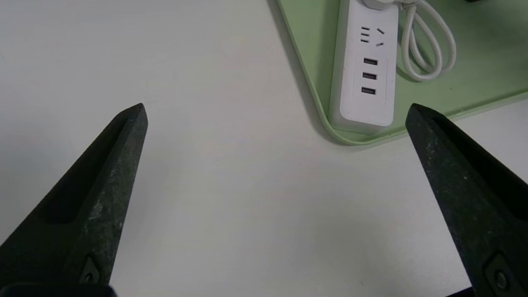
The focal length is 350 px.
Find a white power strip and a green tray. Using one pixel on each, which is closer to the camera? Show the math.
White power strip: pixel (363, 92), depth ~ 30.2 cm
Green tray: pixel (523, 32), depth ~ 36.8 cm
Comparison: 30.2 < 36.8
Closer: white power strip
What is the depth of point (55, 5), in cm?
33.3
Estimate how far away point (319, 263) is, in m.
0.294
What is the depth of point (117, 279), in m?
0.277
